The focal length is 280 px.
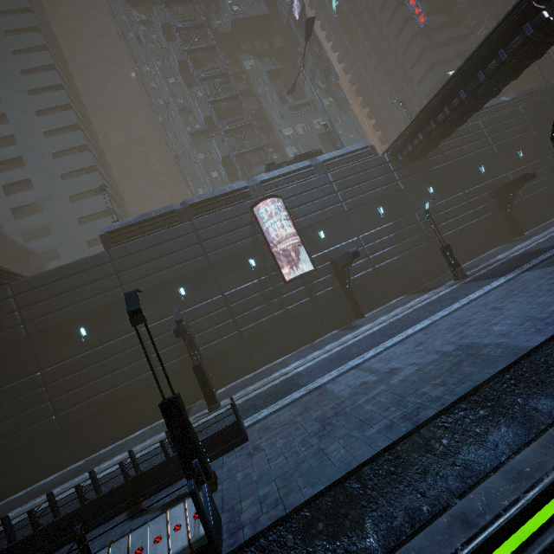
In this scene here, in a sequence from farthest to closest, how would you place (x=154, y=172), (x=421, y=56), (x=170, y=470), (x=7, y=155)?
1. (x=154, y=172)
2. (x=421, y=56)
3. (x=7, y=155)
4. (x=170, y=470)

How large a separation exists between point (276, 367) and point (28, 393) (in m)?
15.3

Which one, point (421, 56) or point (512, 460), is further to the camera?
point (421, 56)

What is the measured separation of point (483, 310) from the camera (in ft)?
35.6

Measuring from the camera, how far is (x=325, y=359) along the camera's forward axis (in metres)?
14.2

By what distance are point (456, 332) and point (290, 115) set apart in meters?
40.5

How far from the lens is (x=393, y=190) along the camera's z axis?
24.4 metres

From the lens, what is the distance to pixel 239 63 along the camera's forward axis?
134 feet

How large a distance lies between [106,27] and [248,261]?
3918 inches

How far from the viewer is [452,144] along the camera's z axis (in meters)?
26.7

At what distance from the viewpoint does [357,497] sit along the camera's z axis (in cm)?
519

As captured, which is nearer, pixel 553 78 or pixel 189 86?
pixel 189 86

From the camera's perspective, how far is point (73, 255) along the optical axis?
31844 mm

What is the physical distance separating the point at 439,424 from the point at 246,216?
18.4 metres

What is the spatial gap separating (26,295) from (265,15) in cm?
4692

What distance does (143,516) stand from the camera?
7.23 meters

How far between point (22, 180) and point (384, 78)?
58329 millimetres

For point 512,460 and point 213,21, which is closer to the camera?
point 512,460

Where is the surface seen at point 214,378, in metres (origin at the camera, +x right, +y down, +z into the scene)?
(-4.31, 6.99, 19.03)

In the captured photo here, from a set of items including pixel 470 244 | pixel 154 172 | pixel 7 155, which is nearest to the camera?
pixel 470 244

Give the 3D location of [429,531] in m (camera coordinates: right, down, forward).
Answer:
(2.21, 3.68, 4.01)

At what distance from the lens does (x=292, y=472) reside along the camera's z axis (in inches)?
244

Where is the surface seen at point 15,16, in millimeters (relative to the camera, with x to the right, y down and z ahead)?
(-33854, -33742, 35812)
